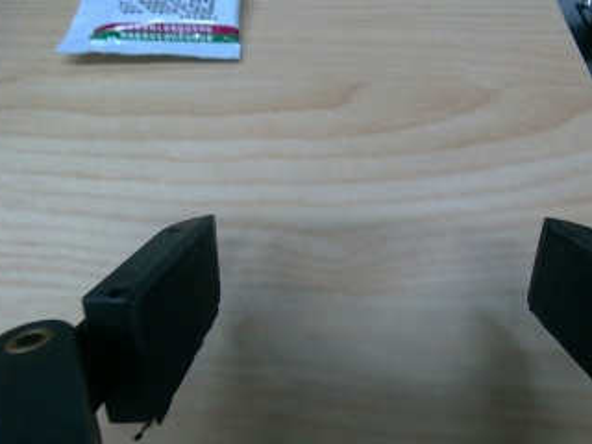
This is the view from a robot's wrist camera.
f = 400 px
1. How far is the spot at pixel (232,398) from where the picture was taken?
A. 48 mm
B. 103 mm
B. 103 mm
2. What's the camera's distance to the spot at pixel (345,106)?
A. 324 mm
B. 150 mm
B. 150 mm
3. Is the spot at pixel (39,339) or the spot at pixel (117,197) the nearer one?
A. the spot at pixel (117,197)
B. the spot at pixel (39,339)
B. the spot at pixel (39,339)
4. how far is it the spot at pixel (411,420) to the spot at pixel (187,19)
A. 104 mm
B. 40 mm
C. 65 mm
D. 167 mm
D. 167 mm
5. Give the depth of the spot at pixel (411,420) relative to the camera.
A. 96 mm
B. 48 mm
C. 12 mm
D. 23 mm
A. 96 mm
6. If I drew a straight line from the spot at pixel (39,339) to the spot at pixel (117,197), how long would it be?
A. 248 mm
B. 78 mm
C. 443 mm
D. 139 mm
B. 78 mm
7. Between the spot at pixel (232,398) and the spot at pixel (345,106), what's the distance?
A. 201 mm
B. 731 mm
C. 383 mm
D. 105 mm
D. 105 mm
